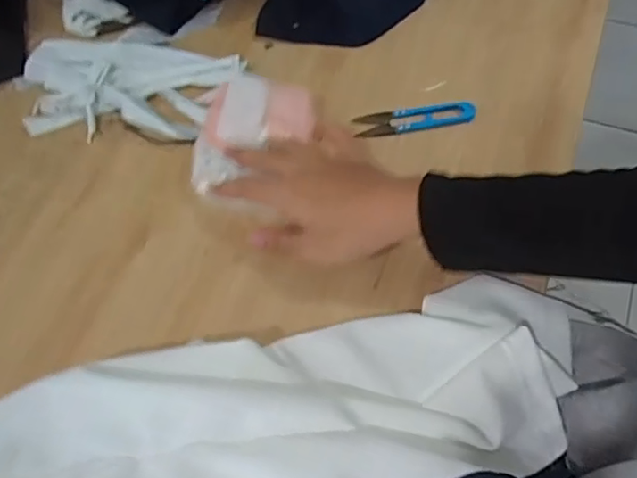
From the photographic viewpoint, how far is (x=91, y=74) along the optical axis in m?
0.627

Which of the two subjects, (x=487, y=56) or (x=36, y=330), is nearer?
(x=36, y=330)

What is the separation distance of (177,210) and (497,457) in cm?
34.7

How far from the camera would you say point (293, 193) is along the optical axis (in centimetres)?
45.7

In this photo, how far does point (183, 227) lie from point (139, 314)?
9.0 centimetres

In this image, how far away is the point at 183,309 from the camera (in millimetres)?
496

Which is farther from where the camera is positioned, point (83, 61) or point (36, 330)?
point (83, 61)

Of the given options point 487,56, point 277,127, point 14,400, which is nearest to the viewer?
point 14,400

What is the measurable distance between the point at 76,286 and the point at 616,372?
18.67 inches

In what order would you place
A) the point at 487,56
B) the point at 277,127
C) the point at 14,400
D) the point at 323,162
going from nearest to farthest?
the point at 14,400
the point at 323,162
the point at 277,127
the point at 487,56

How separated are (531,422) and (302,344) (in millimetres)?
177

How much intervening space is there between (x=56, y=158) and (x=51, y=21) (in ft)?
0.672

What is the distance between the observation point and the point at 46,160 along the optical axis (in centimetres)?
58.0

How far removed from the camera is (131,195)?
0.552m

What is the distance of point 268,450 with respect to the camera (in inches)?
14.55

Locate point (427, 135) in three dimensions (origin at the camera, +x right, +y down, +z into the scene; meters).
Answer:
(0.109, -0.102, 0.564)

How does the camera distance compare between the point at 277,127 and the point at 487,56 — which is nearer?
the point at 277,127

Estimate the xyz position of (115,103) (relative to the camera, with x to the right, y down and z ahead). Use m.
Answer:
(-0.217, -0.146, 0.608)

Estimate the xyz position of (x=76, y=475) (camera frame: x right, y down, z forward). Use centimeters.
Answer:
(-16.0, 15.6, 37.4)

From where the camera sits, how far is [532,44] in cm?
62.4

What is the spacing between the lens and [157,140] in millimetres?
586

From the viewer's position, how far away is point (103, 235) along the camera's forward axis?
53.7 centimetres

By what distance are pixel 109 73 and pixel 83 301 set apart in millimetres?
259
